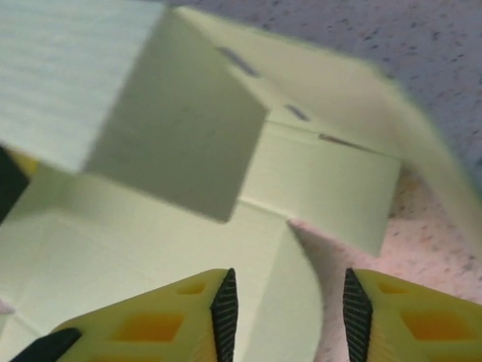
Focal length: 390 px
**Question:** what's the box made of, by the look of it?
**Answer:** It looks like thin cardboard or paperboard.

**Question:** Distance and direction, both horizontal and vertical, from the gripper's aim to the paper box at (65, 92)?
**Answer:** left 1.8 inches, up 1.9 inches

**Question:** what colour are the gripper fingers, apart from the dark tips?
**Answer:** They're yellow with orange patches.

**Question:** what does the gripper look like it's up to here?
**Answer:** It seems to be working over an open box, maybe handling its flaps.

